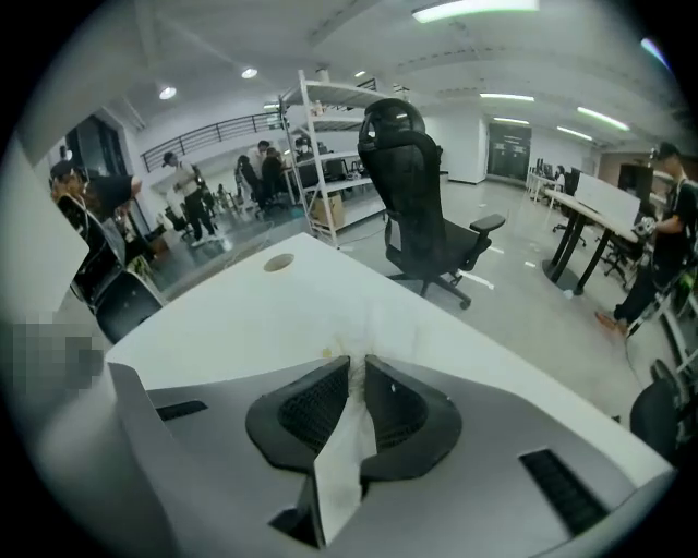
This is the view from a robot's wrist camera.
The surface at column 492, row 227 and the black office chair seen at column 420, row 196 are 39 cm apart.
From where the picture was taken, the black office chair seen at column 420, row 196 is about 53 cm away.
The camera is separated from the surface at column 431, row 363 by 12 cm.
Looking at the surface at column 356, row 226 and the surface at column 373, row 193, the one further back is the surface at column 373, row 193.
Of the surface at column 507, row 277 and the surface at column 257, row 241, the one in front from the camera's view is the surface at column 507, row 277.
From the lens, the surface at column 492, row 227 is about 59 cm away.
